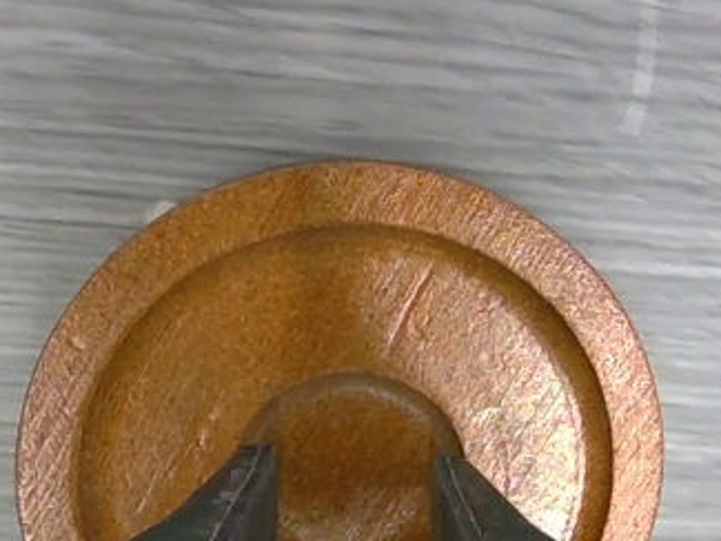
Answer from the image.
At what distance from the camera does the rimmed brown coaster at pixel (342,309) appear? 14.1cm
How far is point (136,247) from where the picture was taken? 13.4cm
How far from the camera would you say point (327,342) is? 14.1cm
